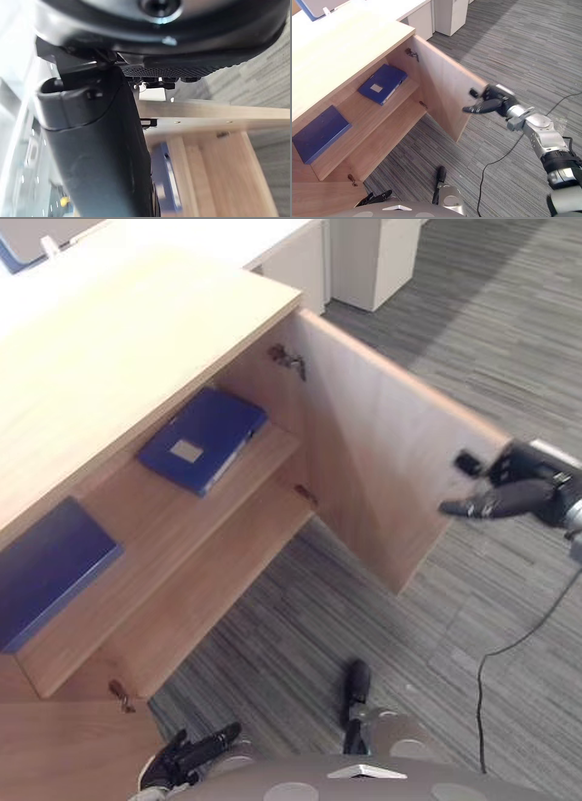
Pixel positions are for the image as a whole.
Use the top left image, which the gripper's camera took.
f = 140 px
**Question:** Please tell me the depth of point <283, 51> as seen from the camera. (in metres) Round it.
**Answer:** Roughly 0.64 m

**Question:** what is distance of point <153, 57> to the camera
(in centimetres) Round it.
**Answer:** Roughly 5 cm

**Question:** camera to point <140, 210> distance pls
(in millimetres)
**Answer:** Roughly 66 mm

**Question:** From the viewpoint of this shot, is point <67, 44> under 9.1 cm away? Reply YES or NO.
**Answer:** YES

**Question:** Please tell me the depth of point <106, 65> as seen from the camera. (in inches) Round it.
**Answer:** Roughly 2 in

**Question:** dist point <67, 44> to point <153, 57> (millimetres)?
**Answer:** Roughly 30 mm

